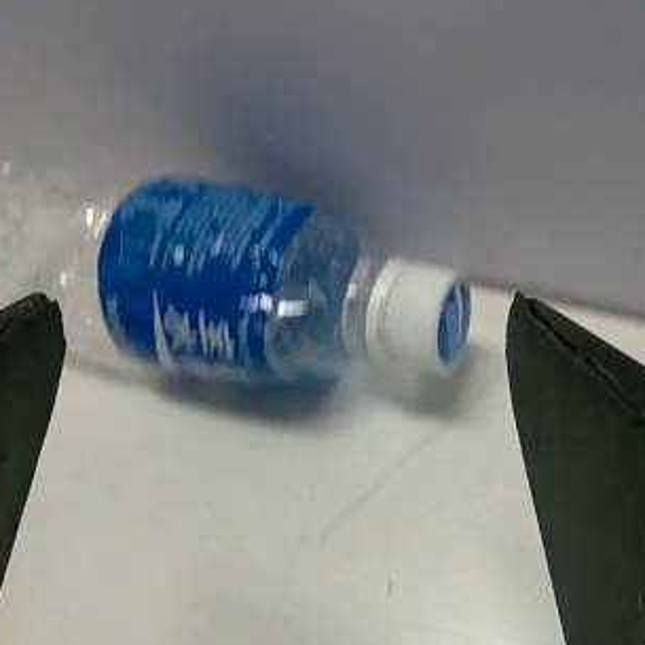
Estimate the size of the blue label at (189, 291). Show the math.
True size ≈ 5.9 cm
Edge pixels: (170, 366), (218, 186)
Size in the image = sqrt((218 - 170)^2 + (366 - 186)^2) = 186 px
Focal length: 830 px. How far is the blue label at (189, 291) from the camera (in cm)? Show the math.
Distance from the camera = focal length * true size / size in the image = 830 * 5.9 / 186 = 26.3 cm
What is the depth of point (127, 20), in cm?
26.8
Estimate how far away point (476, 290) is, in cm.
28.3
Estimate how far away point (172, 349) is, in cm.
25.9
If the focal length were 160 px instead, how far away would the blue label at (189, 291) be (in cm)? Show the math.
Distance from the camera = focal length * true size / size in the image = 160 * 5.9 / 186 = 5.1 cm
